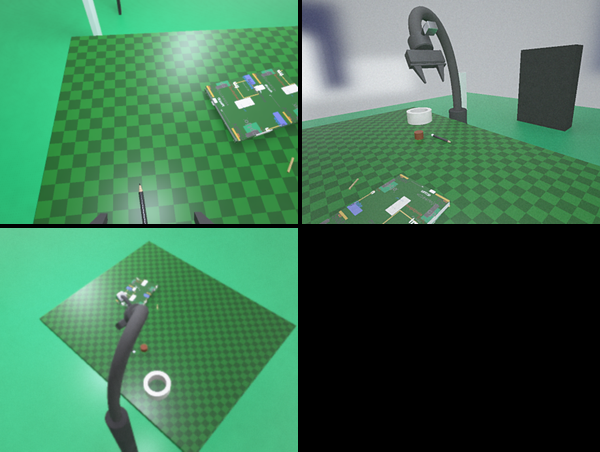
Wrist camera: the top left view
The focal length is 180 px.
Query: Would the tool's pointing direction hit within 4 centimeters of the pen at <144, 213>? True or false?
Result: false
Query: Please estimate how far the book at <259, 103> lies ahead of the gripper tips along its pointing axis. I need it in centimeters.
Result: About 25.4 centimeters, forward only.
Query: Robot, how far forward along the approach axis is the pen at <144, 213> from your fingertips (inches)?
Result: Around 5.8 inches forward.
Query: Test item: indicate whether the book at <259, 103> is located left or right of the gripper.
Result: It's right for the book at <259, 103>.
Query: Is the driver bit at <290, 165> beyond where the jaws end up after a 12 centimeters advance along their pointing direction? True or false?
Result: true
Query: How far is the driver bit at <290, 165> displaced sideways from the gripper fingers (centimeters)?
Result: Approximately 24.7 centimeters to the right.
